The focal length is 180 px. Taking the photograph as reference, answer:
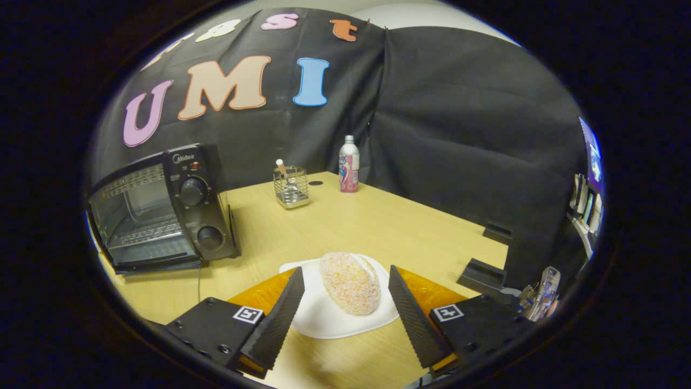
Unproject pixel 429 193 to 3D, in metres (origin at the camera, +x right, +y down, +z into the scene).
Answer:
(0.395, -0.048, 0.801)

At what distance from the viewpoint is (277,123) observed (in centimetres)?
61.0

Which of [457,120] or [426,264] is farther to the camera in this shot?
[457,120]

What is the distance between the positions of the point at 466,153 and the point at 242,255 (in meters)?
0.845

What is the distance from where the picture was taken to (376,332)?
0.133 meters

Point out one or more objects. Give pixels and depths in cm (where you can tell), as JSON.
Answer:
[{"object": "wooden desk", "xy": [378, 221], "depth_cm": 36.8}, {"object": "sugar-coated bread roll", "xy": [350, 283], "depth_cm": 17.1}, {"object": "white plate", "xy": [329, 319], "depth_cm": 14.5}, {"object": "toaster oven", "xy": [162, 208]}]

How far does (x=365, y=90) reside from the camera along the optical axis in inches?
30.63

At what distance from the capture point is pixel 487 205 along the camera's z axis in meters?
0.594

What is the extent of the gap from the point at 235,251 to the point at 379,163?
0.883m

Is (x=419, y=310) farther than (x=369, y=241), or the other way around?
(x=369, y=241)

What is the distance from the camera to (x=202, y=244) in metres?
0.164

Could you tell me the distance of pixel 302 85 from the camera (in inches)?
23.04

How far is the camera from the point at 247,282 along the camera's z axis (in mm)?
195

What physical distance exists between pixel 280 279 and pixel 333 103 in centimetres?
84.5

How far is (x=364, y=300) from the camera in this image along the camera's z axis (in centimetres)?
15.8

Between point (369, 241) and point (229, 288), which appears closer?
point (229, 288)

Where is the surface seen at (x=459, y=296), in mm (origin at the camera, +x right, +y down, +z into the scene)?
(68, 67, 77)

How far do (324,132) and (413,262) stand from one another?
0.720m
